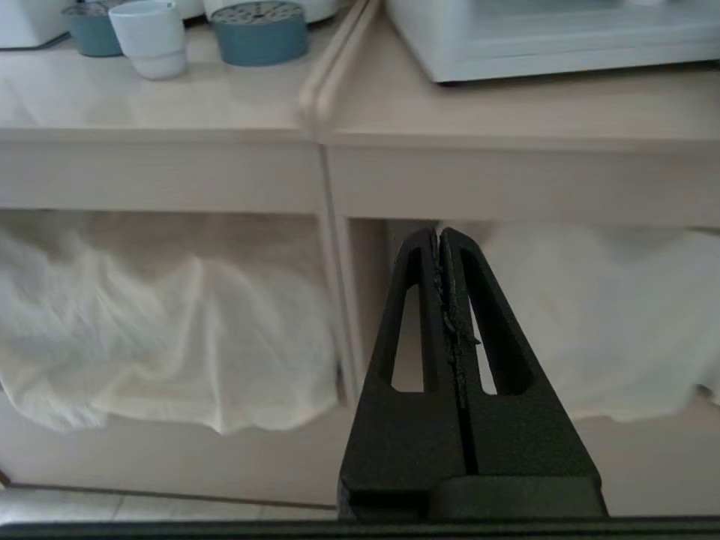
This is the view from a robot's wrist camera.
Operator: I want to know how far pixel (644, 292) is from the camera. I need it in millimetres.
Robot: 645
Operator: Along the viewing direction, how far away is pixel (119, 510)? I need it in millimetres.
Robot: 1092
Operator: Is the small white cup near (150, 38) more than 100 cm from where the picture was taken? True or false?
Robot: False
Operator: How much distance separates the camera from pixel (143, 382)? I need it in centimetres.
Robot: 84.5
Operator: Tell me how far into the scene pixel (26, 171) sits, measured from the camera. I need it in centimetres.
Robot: 54.7
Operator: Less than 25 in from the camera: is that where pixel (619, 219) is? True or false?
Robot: True
